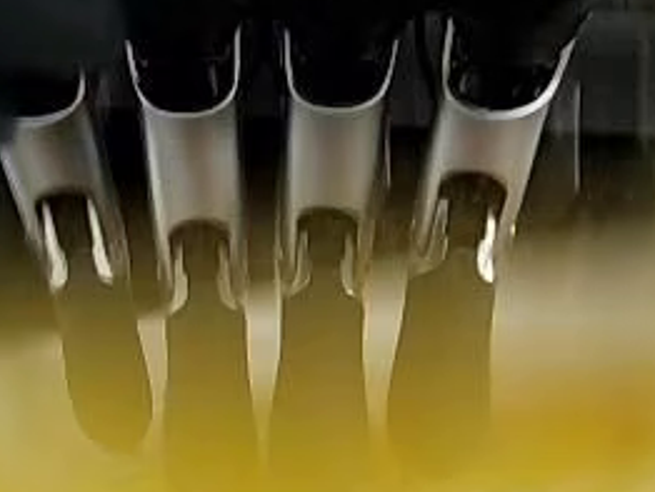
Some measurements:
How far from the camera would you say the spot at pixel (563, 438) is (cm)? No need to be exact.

Roughly 12 centimeters

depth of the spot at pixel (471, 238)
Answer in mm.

Roughly 112 millimeters

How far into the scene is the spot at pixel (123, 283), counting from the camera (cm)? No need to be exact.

Roughly 11 centimeters

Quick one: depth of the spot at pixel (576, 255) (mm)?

Roughly 128 millimeters

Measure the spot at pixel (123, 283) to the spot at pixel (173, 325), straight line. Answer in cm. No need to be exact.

Roughly 1 centimeter

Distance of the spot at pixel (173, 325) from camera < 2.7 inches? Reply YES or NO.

NO

